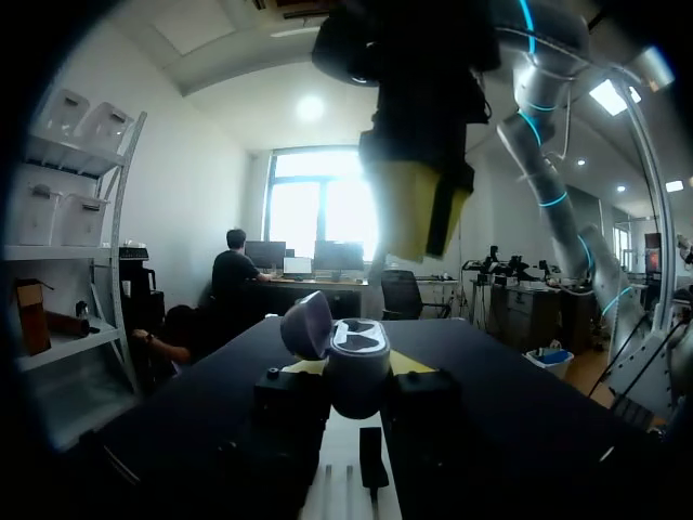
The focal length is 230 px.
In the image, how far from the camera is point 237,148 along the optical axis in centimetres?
258.5

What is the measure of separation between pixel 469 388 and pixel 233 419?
343 millimetres

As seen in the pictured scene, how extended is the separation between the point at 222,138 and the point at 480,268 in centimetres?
343.6

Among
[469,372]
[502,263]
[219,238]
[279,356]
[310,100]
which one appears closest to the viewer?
[469,372]

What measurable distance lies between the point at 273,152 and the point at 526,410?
3700 mm

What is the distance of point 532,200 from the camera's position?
2377 mm

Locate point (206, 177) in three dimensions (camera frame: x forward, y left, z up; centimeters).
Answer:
(204.9, 171.9, 100.5)

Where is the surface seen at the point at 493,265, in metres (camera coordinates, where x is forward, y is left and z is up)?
(1.816, -1.242, -0.007)

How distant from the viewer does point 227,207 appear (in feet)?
8.488

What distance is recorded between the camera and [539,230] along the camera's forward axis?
7.753 ft

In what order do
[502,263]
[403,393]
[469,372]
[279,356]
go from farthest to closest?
[502,263]
[279,356]
[469,372]
[403,393]

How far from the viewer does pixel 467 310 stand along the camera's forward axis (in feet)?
8.357

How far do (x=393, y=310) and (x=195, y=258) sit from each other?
6.849 ft

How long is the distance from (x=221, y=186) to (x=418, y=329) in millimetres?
2829

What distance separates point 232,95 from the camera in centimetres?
160.8

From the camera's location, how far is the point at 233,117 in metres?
1.987

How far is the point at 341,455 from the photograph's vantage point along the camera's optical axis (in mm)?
168

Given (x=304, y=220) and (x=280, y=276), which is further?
(x=304, y=220)

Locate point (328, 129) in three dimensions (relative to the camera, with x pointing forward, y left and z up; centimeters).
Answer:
(254.3, 36.2, 174.1)

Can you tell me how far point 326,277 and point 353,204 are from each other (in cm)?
113.3

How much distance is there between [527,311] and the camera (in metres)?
1.419

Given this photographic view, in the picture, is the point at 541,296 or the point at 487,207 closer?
the point at 541,296

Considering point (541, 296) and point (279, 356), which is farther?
point (541, 296)
